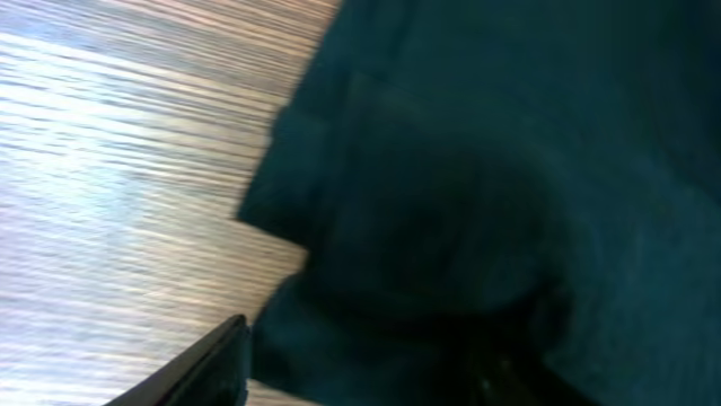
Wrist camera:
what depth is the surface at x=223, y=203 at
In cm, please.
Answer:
11.6 cm
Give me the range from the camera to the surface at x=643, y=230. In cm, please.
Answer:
15.9 cm
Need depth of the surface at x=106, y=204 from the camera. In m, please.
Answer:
0.107 m
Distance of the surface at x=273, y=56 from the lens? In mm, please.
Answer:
119 mm
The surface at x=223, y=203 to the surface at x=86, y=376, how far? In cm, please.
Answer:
6.3 cm
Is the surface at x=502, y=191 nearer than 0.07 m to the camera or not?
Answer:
no
